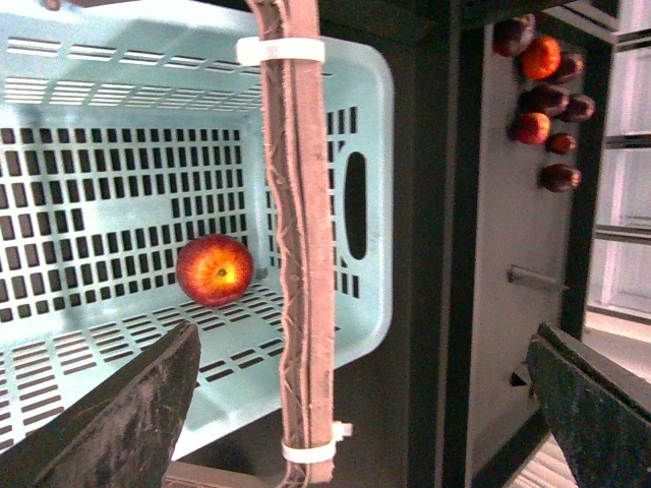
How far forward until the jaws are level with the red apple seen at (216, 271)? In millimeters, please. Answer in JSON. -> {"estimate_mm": 276}
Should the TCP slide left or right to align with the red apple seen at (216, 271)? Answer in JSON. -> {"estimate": "left"}
